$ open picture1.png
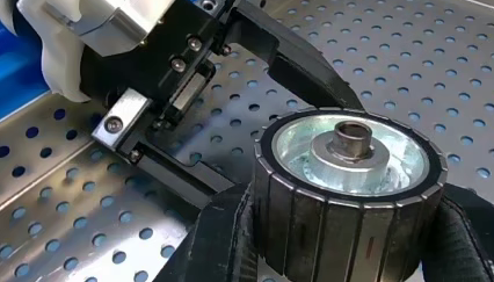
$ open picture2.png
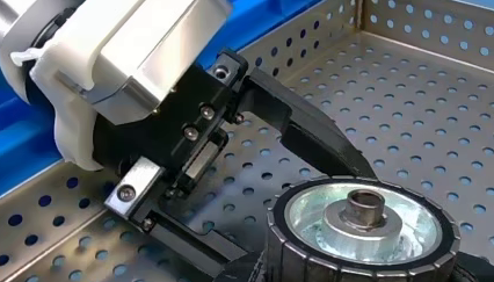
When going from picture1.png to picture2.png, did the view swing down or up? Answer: Up.
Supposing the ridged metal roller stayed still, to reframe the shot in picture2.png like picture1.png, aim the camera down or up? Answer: Down.
